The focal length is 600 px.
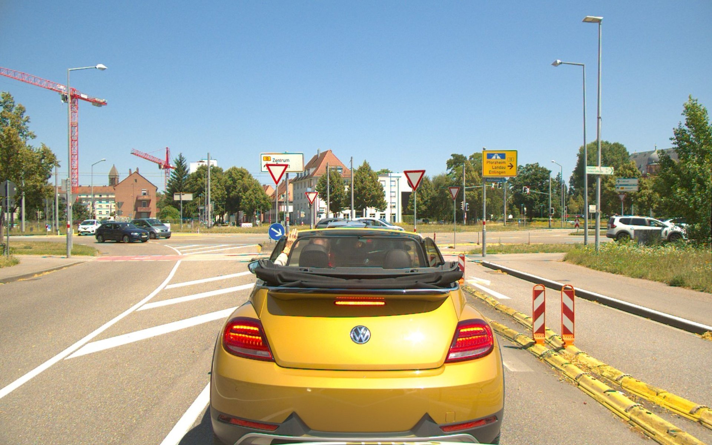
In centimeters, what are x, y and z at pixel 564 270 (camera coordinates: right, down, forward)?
(584, 141, 1728)

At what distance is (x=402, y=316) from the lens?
3.36 metres

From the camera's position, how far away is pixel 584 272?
16566mm

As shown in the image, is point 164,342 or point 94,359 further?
point 164,342

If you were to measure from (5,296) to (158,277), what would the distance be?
13.3ft

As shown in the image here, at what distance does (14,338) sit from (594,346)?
7.75 metres

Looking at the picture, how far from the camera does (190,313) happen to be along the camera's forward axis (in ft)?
32.5

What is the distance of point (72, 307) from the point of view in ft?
36.9

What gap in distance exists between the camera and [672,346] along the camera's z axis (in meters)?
7.54

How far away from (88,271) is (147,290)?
24.6 ft

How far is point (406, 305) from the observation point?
3456mm

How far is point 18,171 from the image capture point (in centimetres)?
3591

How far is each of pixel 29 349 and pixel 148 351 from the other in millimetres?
1614

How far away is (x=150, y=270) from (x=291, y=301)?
689 inches

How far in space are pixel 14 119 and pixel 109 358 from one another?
33765 millimetres

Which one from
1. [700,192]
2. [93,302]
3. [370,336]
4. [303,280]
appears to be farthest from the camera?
[700,192]

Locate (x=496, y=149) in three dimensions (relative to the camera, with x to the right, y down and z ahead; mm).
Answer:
(5852, -2864, 25962)

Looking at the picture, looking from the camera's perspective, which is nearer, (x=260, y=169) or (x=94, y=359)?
(x=94, y=359)

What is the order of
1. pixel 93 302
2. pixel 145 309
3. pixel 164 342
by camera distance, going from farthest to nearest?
pixel 93 302 → pixel 145 309 → pixel 164 342

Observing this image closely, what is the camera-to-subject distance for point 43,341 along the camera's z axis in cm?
798

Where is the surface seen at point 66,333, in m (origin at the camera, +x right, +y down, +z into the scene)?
(-4.17, 1.54, 8.46)

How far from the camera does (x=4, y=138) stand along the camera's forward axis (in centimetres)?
3512

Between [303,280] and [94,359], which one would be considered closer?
[303,280]
